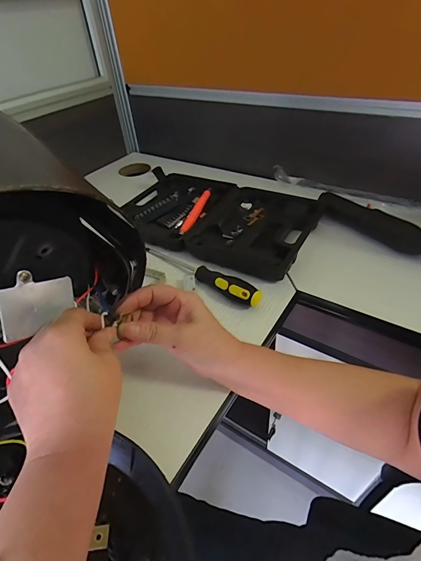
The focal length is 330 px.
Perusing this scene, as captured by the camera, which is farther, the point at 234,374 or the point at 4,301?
the point at 234,374

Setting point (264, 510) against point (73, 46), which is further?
point (264, 510)

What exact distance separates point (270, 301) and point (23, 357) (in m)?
0.319

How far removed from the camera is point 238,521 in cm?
48.1

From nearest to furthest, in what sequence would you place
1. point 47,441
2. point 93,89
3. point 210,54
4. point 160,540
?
point 47,441
point 160,540
point 210,54
point 93,89

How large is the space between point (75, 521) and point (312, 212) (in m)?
0.528

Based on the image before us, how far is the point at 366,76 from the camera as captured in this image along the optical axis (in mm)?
499

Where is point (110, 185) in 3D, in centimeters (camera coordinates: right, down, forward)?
(-23.0, -22.0, 74.6)

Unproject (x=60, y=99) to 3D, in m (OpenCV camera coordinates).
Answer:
(-0.342, -0.412, 0.735)

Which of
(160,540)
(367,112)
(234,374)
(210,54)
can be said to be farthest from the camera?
(210,54)

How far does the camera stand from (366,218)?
1.735ft

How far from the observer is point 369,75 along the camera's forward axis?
19.36 inches

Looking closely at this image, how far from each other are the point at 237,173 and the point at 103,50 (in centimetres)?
43.0

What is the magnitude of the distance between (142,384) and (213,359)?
101mm

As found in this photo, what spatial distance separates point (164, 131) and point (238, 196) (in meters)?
0.325

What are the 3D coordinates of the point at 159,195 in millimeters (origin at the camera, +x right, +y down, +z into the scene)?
(-106, -177, 676)

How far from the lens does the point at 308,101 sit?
22.52 inches

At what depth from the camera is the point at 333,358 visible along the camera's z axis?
0.552 metres

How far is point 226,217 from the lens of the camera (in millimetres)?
581

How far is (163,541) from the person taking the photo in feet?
0.801

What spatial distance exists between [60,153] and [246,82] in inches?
18.83

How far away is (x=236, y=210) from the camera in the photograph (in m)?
0.601
